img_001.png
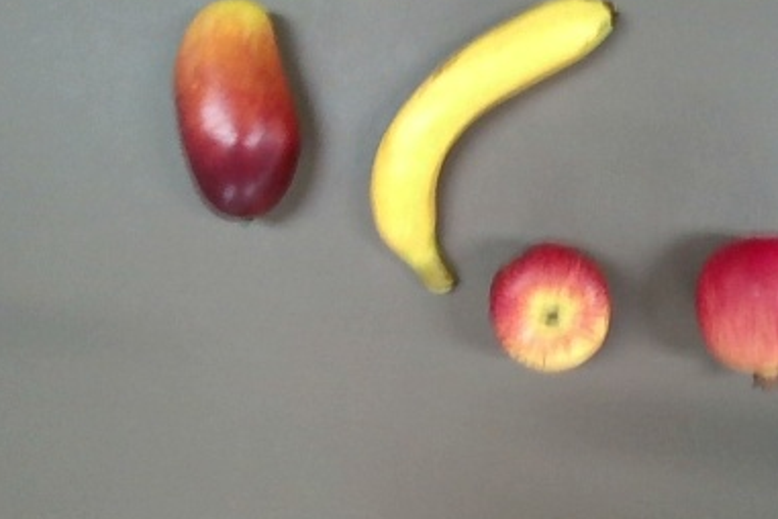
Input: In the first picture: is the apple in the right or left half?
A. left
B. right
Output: B
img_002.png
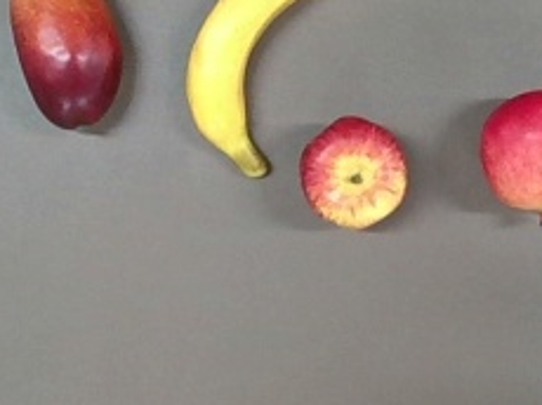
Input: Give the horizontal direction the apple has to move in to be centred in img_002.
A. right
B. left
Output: B
